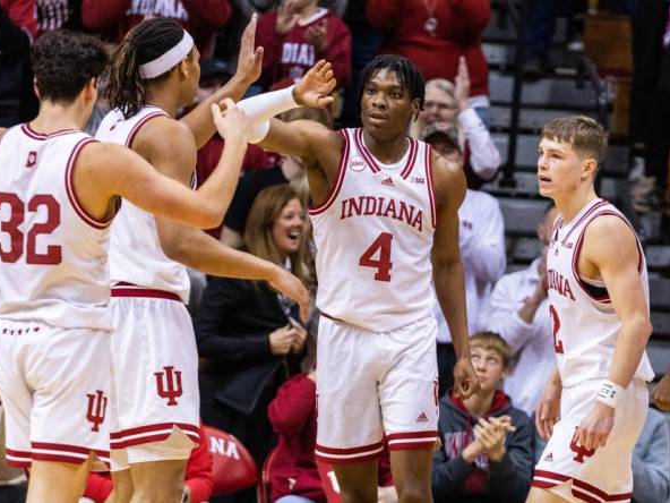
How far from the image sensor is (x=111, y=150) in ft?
38.8

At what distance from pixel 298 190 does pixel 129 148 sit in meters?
7.41

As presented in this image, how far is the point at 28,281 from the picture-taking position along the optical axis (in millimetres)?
12158

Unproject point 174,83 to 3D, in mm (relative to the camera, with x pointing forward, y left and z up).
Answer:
(13446, 704, 739)

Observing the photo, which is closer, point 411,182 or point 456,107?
point 411,182

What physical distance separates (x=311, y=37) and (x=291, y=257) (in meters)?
3.16

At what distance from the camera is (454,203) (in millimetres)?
15031

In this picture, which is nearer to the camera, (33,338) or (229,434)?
(33,338)

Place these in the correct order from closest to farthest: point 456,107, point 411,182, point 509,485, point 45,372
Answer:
point 45,372
point 411,182
point 509,485
point 456,107

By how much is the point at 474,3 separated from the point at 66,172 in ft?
36.7

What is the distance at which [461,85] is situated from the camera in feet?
72.3

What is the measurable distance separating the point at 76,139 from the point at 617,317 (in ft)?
9.11

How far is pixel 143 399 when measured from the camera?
13126 millimetres

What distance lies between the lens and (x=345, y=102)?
23.6m

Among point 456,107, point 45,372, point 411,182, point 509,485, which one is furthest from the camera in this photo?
point 456,107

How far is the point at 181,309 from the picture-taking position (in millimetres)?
13384

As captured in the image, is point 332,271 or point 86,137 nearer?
point 86,137

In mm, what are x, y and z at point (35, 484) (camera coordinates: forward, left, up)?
(12072, 1181, -918)

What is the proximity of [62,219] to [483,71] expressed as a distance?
1148 cm

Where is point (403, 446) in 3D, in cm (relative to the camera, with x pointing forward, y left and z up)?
(1437, -32, -92)

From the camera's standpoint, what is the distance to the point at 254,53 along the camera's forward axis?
14.4m

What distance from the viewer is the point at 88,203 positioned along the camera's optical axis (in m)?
12.0

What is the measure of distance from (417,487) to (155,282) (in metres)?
1.88
